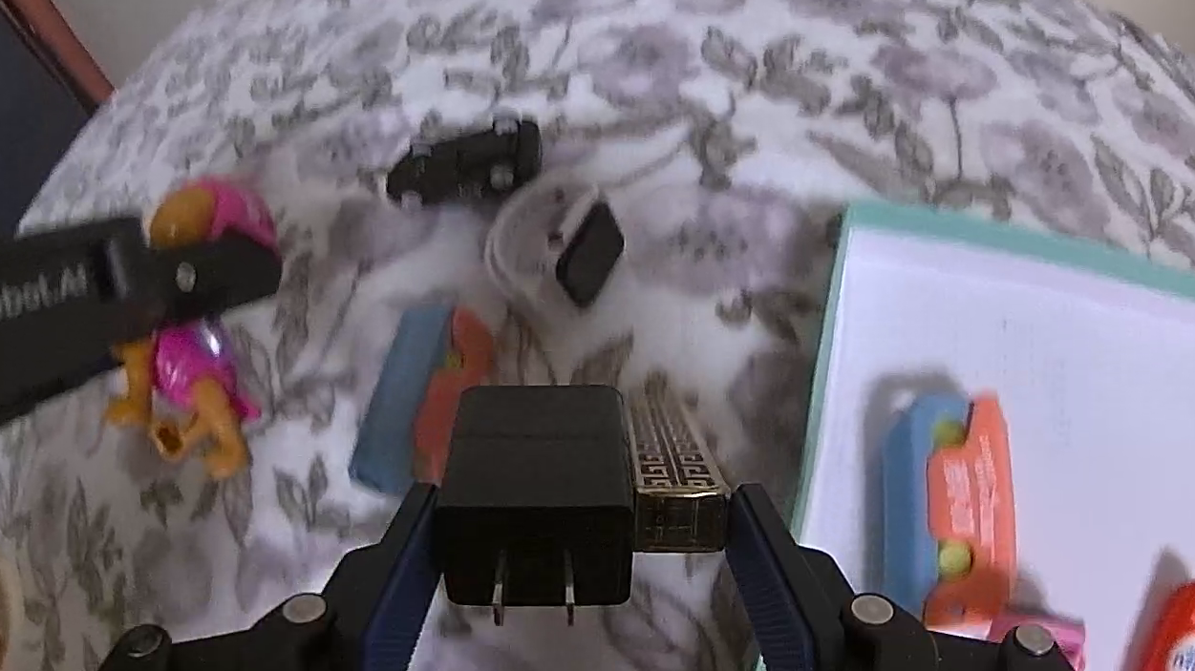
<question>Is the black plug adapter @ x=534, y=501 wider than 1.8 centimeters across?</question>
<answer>yes</answer>
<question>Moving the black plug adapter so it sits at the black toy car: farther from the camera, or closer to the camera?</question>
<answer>farther</answer>
